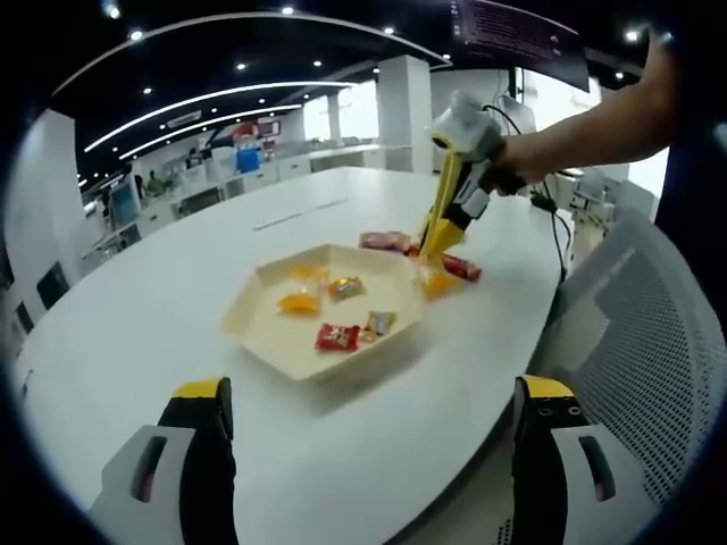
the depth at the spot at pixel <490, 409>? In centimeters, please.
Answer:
15.6
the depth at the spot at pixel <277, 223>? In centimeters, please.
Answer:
55.4
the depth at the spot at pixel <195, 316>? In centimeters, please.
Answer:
26.9
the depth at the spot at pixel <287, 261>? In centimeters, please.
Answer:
31.8
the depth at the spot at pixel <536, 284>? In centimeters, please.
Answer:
28.6
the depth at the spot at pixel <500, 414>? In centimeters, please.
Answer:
14.9
